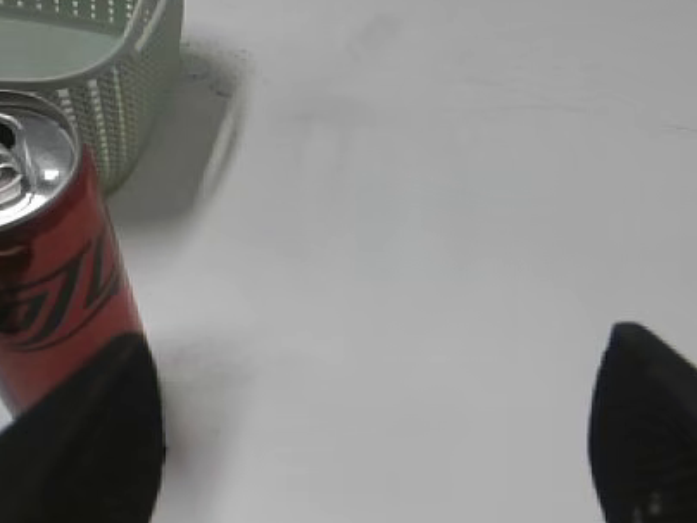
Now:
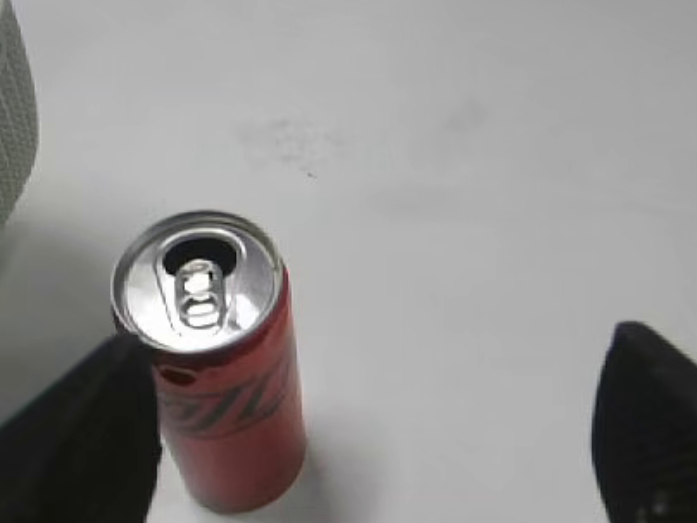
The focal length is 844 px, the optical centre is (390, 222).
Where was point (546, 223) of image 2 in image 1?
[464, 129]
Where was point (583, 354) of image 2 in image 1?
[510, 248]
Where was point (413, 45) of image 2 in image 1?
out of view
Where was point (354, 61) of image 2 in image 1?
out of view
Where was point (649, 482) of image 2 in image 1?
on the gripper
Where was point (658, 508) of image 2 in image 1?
on the gripper
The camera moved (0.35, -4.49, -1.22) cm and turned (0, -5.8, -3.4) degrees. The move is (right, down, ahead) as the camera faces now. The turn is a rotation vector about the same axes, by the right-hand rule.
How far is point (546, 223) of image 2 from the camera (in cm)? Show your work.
In image 1: (464, 129)
Lens distortion: small
Corrected for the turn = (464, 129) rotated by (0, 5.8, 3.4) degrees = (557, 135)
Shift in y = 135 - 223 = -88 px
Pixels from centre = 135 - 222 = -87 px
Depth = (focal length * move down - pixels from centre * move ahead) / shift = (844 * (-4.49) - (-87) * (-1.22)) / (-88) = (-3789.56 - 106.14) / (-88) = -3895.7 / (-88) = 44.3 cm
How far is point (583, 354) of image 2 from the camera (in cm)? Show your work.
In image 1: (510, 248)
Lens distortion: small
Corrected for the turn = (510, 248) rotated by (0, 5.8, 3.4) degrees = (597, 258)
Shift in y = 258 - 354 = -96 px
Pixels from centre = 258 - 222 = 36 px
Depth = (focal length * move down - pixels from centre * move ahead) / shift = (844 * (-4.49) - 36 * (-1.22)) / (-96) = (-3789.56 - (-43.92)) / (-96) = -3745.64 / (-96) = 39.0 cm
